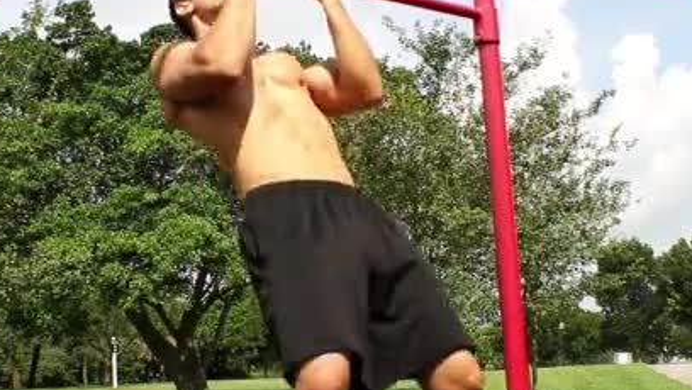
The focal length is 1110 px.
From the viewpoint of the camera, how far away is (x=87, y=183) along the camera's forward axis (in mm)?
24023

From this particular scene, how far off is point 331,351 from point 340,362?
28 millimetres

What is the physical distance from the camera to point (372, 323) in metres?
2.56

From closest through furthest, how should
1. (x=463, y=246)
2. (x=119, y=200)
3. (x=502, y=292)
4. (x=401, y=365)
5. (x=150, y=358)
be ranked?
1. (x=401, y=365)
2. (x=502, y=292)
3. (x=463, y=246)
4. (x=119, y=200)
5. (x=150, y=358)

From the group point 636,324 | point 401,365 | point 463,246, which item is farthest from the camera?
point 636,324

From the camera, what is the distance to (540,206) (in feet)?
49.6

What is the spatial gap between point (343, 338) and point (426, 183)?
36.6 feet

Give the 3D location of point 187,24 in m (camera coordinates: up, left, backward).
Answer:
(0.44, 0.41, -2.86)

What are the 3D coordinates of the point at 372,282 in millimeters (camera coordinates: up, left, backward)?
(-200, -60, -2543)

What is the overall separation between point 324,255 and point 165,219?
812 inches

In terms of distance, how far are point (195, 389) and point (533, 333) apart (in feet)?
42.4

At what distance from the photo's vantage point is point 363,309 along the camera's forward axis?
8.04ft

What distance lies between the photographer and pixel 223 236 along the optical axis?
74.2ft

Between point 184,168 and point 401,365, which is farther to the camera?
point 184,168

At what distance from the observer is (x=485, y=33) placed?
142 inches

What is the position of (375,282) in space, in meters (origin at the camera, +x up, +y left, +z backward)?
(-0.20, -0.07, -2.55)

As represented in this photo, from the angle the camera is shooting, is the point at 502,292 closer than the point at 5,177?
Yes

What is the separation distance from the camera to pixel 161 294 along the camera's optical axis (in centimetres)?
2313

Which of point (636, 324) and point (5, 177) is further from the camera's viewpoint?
point (636, 324)

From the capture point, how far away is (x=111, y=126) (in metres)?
24.0

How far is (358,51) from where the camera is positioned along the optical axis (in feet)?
9.55

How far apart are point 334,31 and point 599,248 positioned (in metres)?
13.2

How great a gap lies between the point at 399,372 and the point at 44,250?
20.4 m
